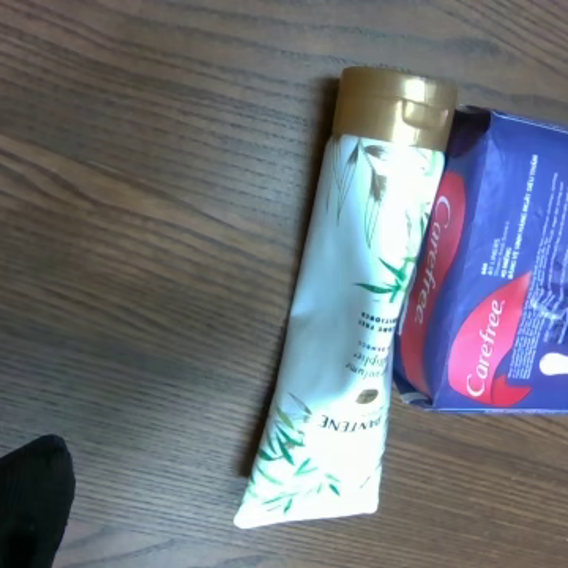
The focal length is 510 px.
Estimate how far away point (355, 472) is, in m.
0.23
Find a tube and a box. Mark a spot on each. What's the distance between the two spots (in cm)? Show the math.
Tube: at (316, 475), depth ≈ 23.1 cm
Box: at (537, 328), depth ≈ 21.0 cm
Gap in the image plane ≈ 11.4 cm
Depth gap = 23.1 - 21.0 = 2.1 cm
Straight-line distance = √(gap in the image plane² + depth gap²) = √(11.4² + 2.1²) = 11.6 cm
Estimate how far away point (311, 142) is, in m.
0.23
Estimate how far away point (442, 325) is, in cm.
20.4
